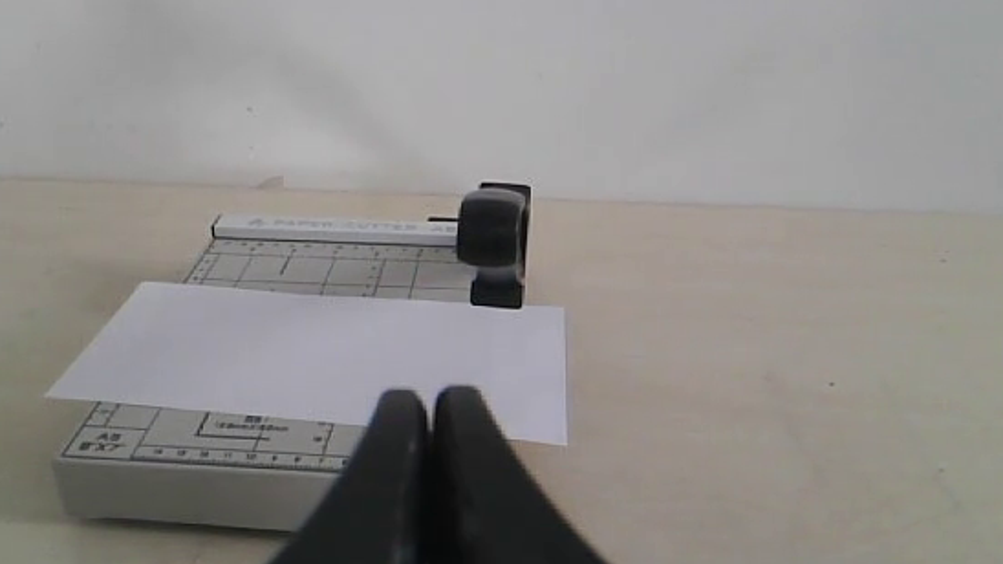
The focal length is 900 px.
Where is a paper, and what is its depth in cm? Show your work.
Position in the image: (194, 348)
Edge pixels: (99, 334), (564, 376)
Size in pixels = √((564 - 99)² + (376 - 334)²) = 467 px
Actual size ≈ 24.0 cm
Depth = focal length · actual size / size in pixels = 900 · 24.0 / 467 = 46.3 cm
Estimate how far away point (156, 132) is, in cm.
71.3
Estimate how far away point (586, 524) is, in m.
0.400
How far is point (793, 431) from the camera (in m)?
0.453
